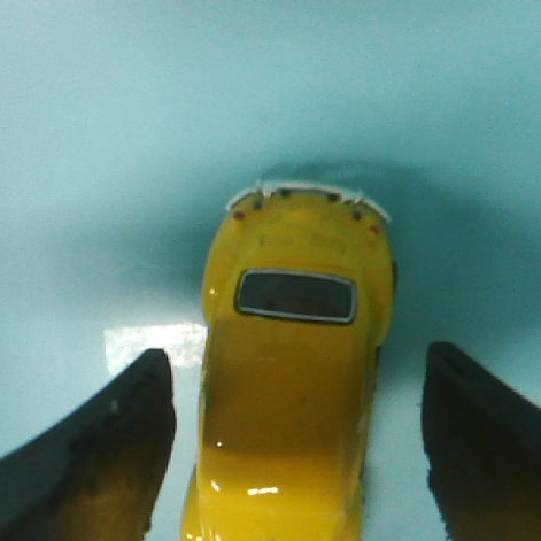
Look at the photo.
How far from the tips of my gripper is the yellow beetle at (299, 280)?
roughly 2.7 cm
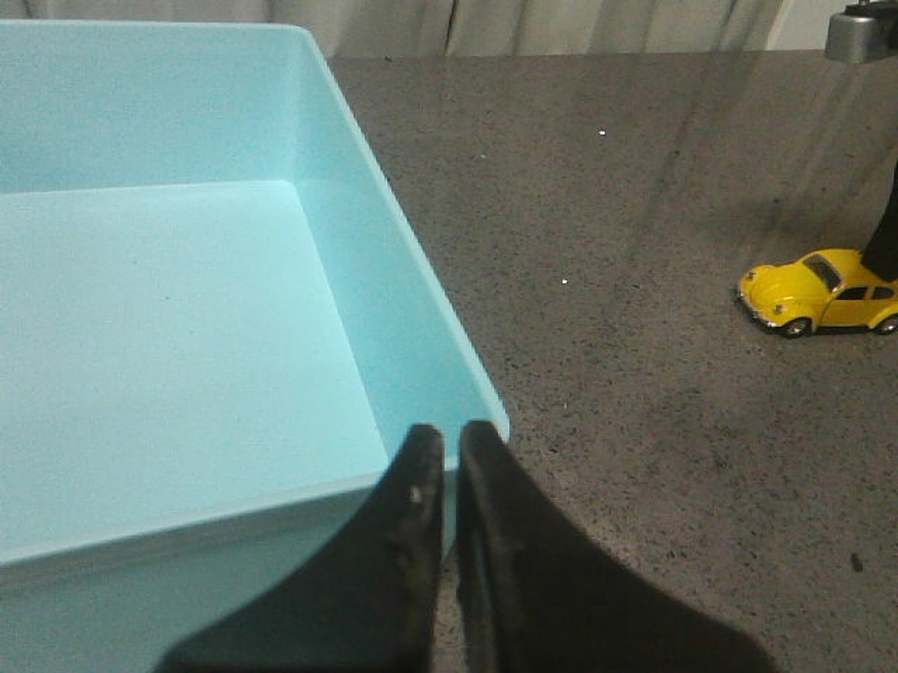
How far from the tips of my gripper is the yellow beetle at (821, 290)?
roughly 37.0 cm
